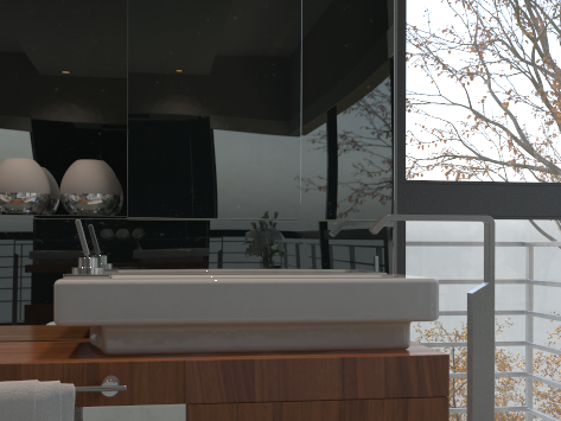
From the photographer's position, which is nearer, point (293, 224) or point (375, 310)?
point (375, 310)

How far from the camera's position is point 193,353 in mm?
2087

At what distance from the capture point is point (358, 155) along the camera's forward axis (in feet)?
8.22

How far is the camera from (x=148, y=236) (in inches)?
96.1

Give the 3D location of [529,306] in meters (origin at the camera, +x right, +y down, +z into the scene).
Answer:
(2.00, 0.77, 8.31)

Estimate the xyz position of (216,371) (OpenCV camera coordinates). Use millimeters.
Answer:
(-119, 303, 1985)

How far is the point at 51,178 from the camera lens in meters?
2.63

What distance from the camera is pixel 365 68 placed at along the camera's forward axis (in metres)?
2.51

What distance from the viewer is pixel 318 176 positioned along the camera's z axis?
8.17 feet

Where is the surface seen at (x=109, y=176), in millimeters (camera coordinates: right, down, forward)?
(-391, -78, 2488)

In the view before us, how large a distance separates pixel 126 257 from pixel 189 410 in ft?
1.83

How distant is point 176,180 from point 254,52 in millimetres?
347

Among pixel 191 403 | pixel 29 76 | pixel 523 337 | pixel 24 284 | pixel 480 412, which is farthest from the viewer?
pixel 523 337

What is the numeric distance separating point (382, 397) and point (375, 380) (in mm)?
38

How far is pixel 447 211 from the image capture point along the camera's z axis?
255 cm

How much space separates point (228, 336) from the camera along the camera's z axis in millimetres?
2098

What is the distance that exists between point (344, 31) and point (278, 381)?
922 mm

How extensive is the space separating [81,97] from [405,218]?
35.7 inches

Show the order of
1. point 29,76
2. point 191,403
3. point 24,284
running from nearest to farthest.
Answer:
point 191,403 → point 24,284 → point 29,76

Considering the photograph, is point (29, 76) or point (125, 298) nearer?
point (125, 298)

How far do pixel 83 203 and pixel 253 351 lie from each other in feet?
1.98

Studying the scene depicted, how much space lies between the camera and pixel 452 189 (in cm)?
255

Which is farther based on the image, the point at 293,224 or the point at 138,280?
the point at 293,224
